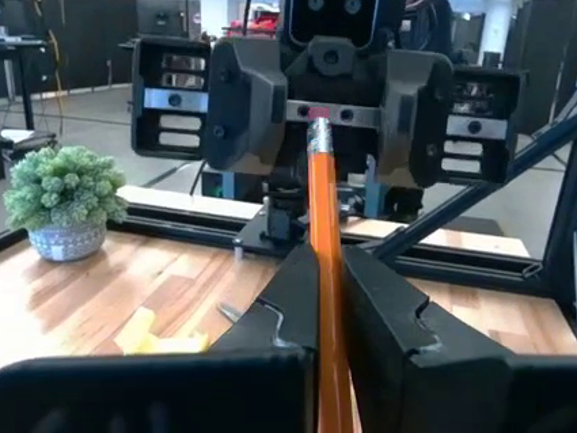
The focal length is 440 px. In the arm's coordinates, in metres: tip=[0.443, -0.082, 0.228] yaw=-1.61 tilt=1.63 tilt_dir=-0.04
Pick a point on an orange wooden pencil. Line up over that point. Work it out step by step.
Orange wooden pencil: at (327, 217)
Spot straight below the gripper: (340, 269)
Offset right in the image ≈ -0.004 m
Offset up in the image ≈ 0.003 m
Image right, in the arm's axes = (cos(yaw), sin(yaw)) = (cos(-1.61), sin(-1.61)) = (-0.039, -0.999)
Image up, in the arm's axes = (-sin(yaw), cos(yaw)) = (0.999, -0.039)
Move = offset right * image right + offset up * image up = -0.004 * (-0.039, -0.999) + 0.003 * (0.999, -0.039) = (0.003, 0.004) m
New position = tip + move = (0.443, -0.082) + (0.003, 0.004) = (0.446, -0.078) m
Length of the move = sqrt(0.003^2 + 0.004^2) = 0.005 m
Lined up before moving (within 0.02 m)? 0.005 < 0.02, so yes
